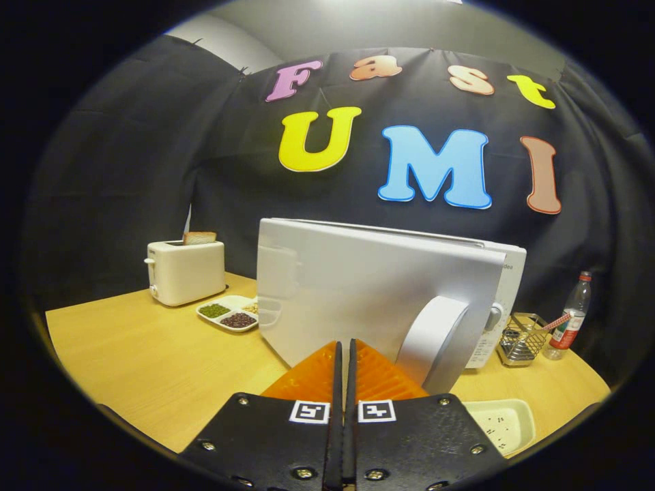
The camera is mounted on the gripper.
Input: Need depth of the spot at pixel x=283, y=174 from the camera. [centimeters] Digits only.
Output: 73.4
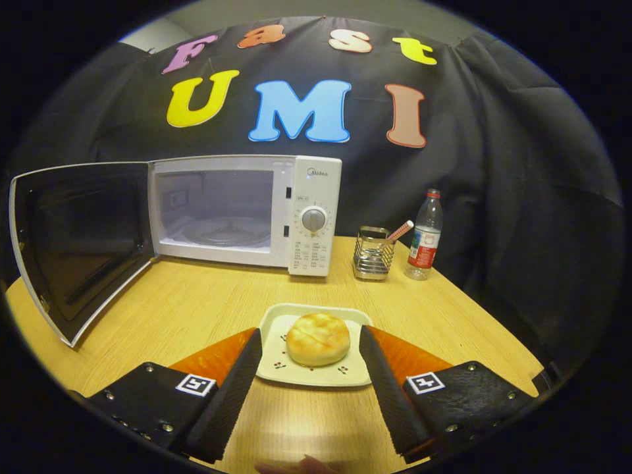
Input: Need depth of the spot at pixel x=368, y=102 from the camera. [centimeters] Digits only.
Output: 58.2
